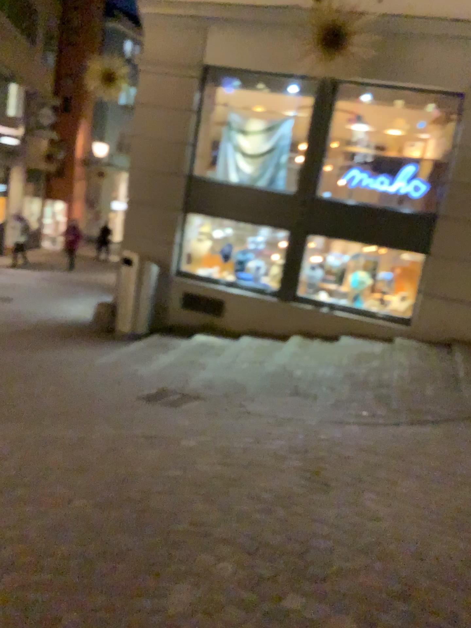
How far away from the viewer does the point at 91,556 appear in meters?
2.18

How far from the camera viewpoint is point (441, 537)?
2533 millimetres

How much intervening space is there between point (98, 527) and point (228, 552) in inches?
23.6

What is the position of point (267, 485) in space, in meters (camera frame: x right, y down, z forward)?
(0.18, 0.99, 2.95)

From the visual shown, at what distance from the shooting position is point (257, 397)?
15.3 ft

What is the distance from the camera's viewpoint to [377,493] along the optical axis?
9.64 ft

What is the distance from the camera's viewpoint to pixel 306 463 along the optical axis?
329cm

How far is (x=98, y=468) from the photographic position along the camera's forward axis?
3.00 meters

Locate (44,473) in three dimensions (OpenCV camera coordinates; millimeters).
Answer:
(-1035, 903, 2887)

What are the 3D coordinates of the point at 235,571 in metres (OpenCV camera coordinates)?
(0.00, 1.08, 2.16)

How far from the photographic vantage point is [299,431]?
3865 millimetres

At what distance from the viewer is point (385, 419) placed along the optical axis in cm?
420

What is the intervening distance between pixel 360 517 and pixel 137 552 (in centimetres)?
112

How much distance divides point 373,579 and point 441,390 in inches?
125

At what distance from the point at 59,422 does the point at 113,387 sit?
0.96m

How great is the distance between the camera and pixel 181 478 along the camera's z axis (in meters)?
2.96
